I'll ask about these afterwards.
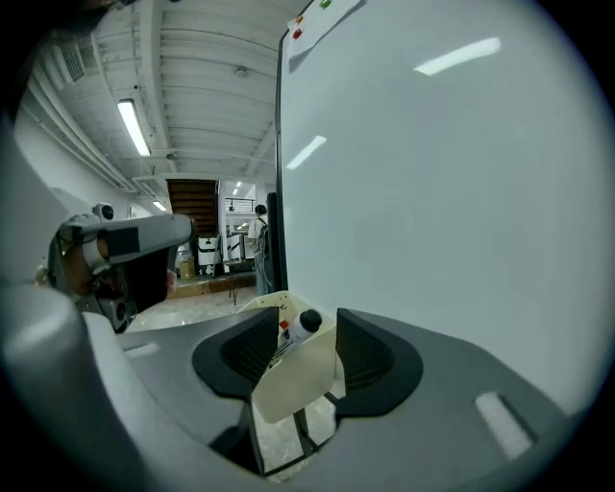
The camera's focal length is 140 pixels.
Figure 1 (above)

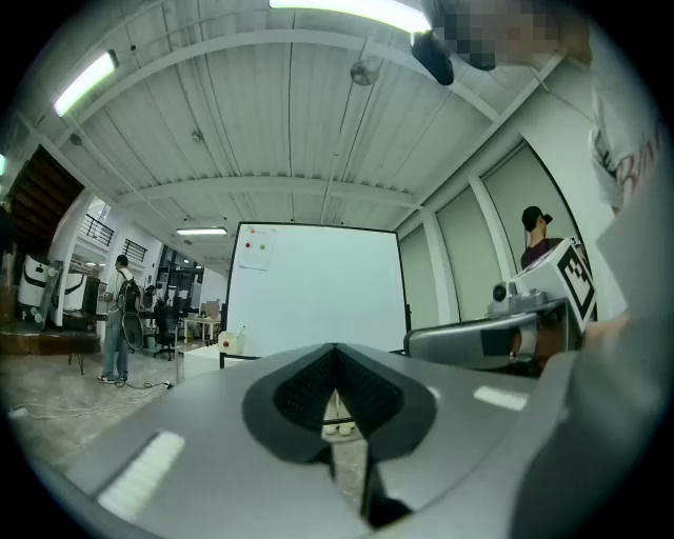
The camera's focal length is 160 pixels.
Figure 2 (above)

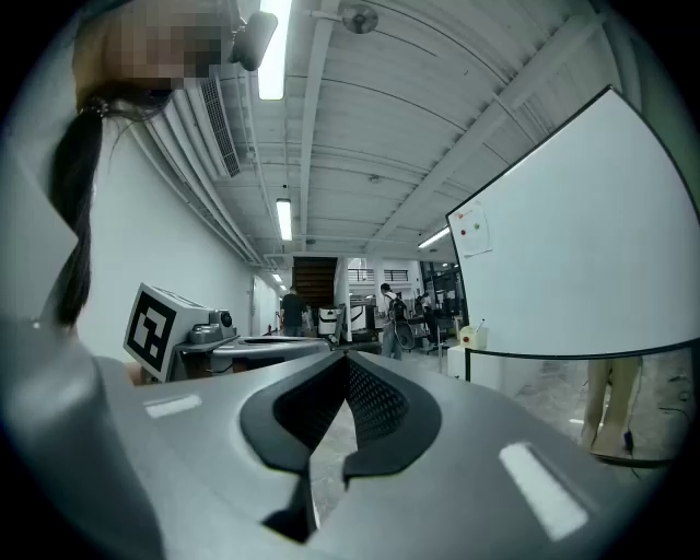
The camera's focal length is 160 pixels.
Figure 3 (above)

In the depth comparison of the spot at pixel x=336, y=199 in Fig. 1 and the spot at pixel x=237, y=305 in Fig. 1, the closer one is the spot at pixel x=336, y=199 in Fig. 1.
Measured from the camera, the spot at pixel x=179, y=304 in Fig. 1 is 6.8 feet away.
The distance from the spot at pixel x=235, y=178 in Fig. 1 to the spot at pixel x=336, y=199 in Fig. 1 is 11.1 feet.
